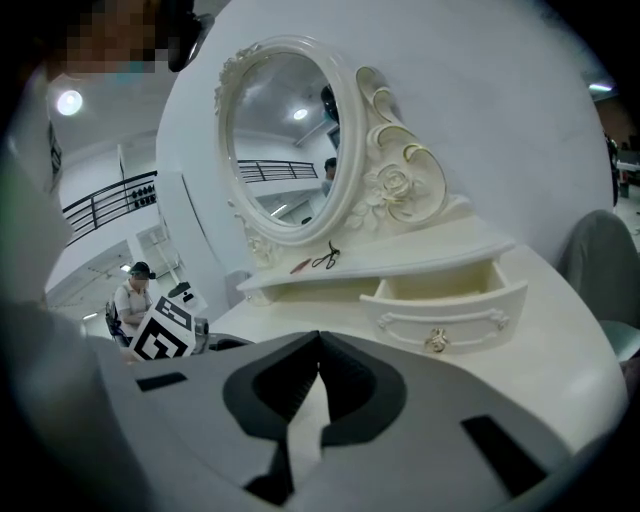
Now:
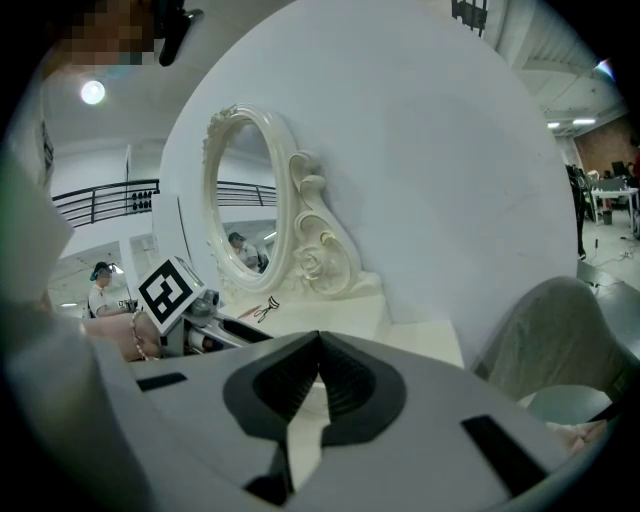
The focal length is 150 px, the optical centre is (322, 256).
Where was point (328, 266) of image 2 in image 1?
[414, 186]
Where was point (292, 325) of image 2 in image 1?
[388, 257]
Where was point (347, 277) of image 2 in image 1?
[439, 197]
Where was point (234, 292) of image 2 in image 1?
[268, 253]
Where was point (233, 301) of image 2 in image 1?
[267, 265]
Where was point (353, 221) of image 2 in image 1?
[433, 139]
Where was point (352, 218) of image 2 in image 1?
[431, 136]
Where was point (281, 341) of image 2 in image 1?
on the gripper
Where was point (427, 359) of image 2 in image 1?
on the gripper
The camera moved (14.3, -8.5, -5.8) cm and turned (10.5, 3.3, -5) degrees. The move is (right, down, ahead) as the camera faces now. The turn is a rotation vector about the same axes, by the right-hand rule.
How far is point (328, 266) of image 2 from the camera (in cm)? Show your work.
Same point in image 1: (414, 186)
Lens distortion: too large to triangulate
Estimated depth ~ 30.6 cm
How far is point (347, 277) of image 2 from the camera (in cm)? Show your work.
Same point in image 1: (439, 197)
Lens distortion: too large to triangulate
Estimated depth ~ 28.7 cm
